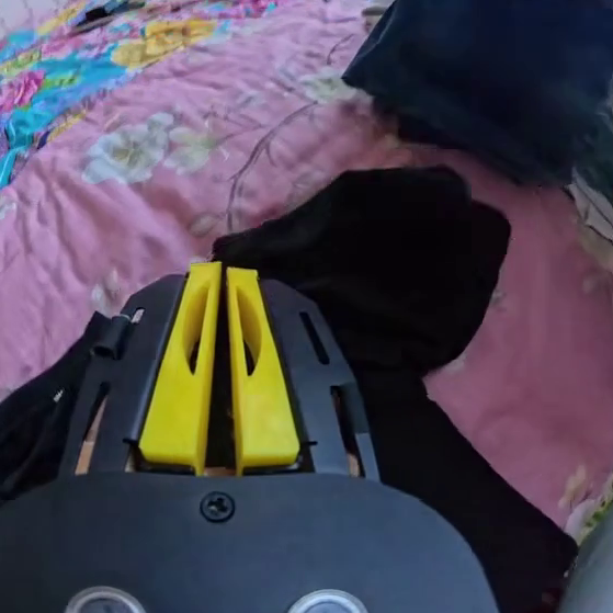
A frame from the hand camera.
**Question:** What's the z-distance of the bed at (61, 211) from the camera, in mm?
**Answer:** Depth: 294 millimeters.

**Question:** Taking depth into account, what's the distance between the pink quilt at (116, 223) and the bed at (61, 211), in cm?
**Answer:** Just about 9.6 centimeters.

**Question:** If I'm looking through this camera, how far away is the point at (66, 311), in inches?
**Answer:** It's about 10.4 inches away.

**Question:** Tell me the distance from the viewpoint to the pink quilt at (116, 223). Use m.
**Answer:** Roughly 0.295 meters from the viewpoint.

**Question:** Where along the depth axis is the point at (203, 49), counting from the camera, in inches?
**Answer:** Approximately 17.6 inches.

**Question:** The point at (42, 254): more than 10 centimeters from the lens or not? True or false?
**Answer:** True.

